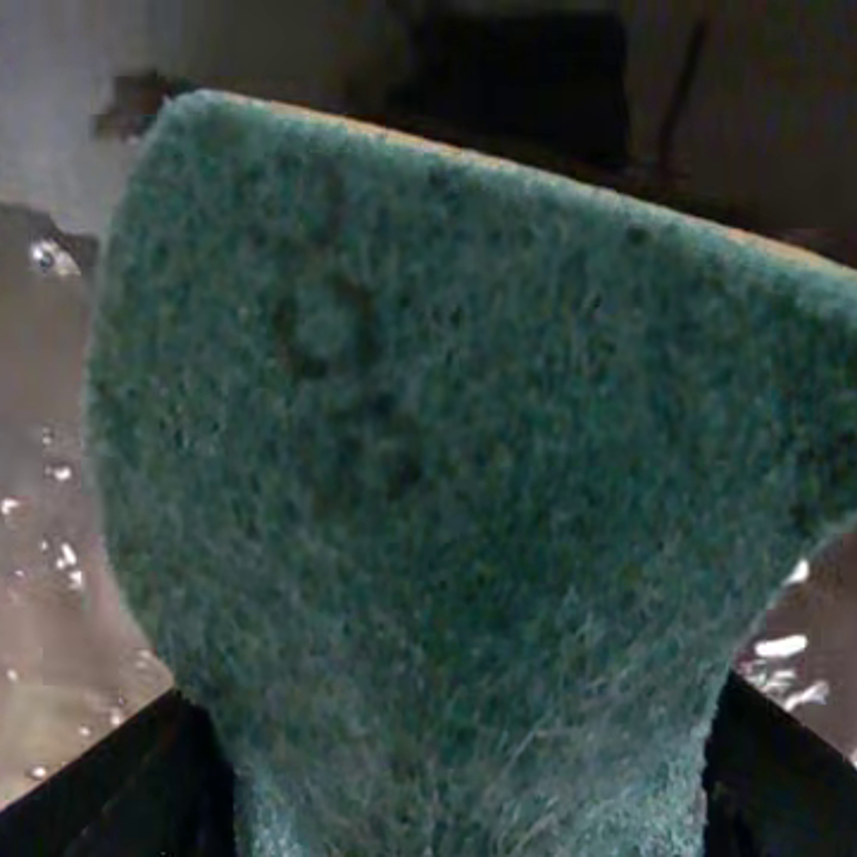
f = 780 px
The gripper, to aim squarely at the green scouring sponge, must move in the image up.
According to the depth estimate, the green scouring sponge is 2 in from the camera.
